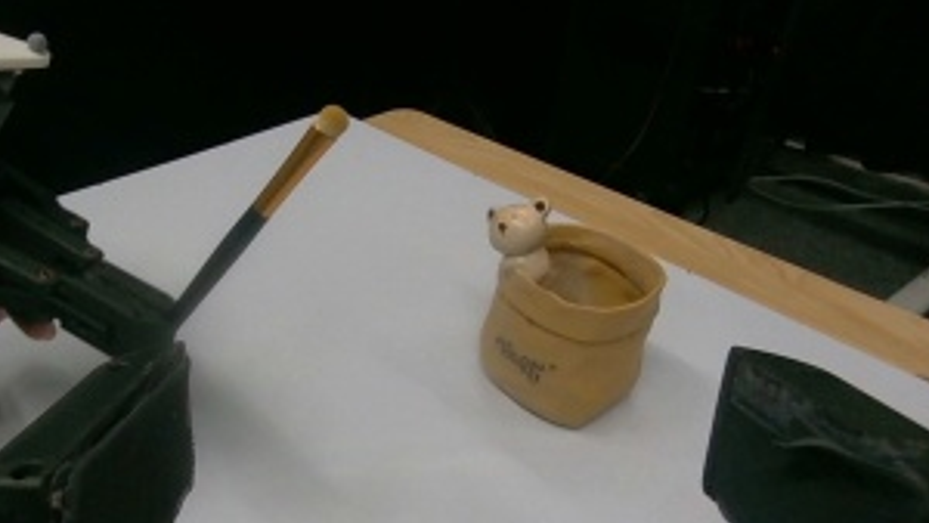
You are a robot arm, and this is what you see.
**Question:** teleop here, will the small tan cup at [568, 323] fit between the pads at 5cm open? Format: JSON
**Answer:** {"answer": false}

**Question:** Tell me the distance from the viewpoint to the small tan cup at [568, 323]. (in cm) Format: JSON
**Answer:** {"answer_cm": 30.4}

